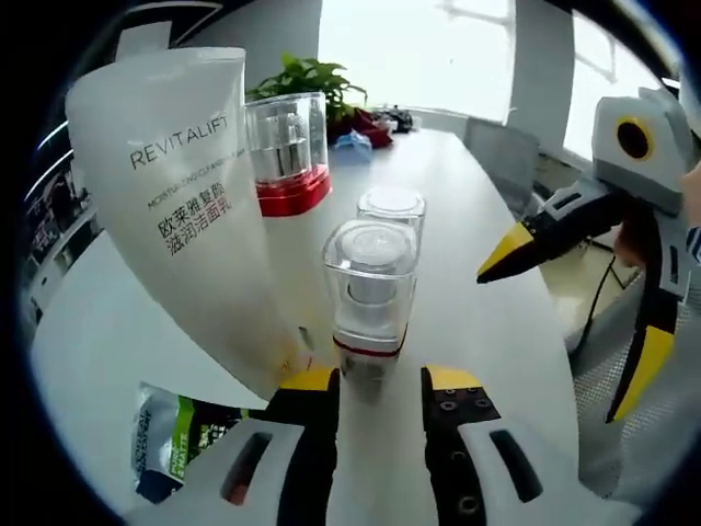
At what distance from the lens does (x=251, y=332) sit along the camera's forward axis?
2.70 inches

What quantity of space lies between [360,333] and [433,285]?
163 millimetres

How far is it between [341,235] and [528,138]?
4.610 ft

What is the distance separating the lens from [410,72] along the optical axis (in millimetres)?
1411

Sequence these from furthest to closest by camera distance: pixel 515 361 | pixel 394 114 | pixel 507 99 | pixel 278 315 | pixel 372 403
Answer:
1. pixel 507 99
2. pixel 394 114
3. pixel 515 361
4. pixel 372 403
5. pixel 278 315

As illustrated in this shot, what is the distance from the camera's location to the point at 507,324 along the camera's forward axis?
0.190m

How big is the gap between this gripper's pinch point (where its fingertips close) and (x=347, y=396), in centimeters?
4.4

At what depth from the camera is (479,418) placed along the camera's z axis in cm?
6.1

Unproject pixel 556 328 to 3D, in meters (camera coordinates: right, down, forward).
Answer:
(0.192, 0.061, 0.181)

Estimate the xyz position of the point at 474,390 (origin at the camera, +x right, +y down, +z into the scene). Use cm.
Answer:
(4.1, 4.9, 7.9)

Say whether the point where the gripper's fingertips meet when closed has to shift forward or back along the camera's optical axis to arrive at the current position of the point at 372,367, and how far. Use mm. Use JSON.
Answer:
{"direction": "back", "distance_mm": 33}

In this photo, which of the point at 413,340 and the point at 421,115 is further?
the point at 421,115

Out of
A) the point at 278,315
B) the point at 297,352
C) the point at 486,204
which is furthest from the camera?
the point at 486,204

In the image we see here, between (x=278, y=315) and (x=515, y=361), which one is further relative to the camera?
(x=515, y=361)

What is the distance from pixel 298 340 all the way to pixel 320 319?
0.069ft

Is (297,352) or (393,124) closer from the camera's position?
(297,352)

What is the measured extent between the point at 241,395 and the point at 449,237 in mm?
292

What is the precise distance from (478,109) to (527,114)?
476 mm

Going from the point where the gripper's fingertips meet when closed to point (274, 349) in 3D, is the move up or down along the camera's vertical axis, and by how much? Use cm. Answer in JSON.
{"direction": "up", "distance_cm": 1.8}

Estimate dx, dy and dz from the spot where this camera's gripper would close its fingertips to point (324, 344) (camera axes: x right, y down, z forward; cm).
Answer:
(-3.0, -0.1, 2.0)

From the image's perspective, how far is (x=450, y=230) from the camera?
1.017ft

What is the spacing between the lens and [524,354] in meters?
0.164

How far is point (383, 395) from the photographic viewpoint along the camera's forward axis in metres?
0.145

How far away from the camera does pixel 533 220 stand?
128mm

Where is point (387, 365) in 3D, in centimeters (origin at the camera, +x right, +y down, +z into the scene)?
(0.6, 4.0, 9.1)

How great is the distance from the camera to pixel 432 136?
3.475 ft

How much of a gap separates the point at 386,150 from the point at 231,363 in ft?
2.458
